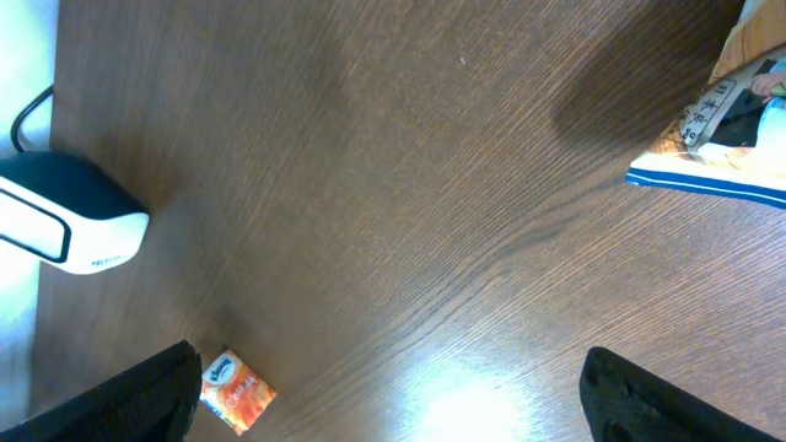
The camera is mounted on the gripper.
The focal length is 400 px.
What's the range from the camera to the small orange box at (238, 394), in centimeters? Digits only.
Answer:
43.0
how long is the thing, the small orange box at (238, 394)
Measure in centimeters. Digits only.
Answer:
7.6
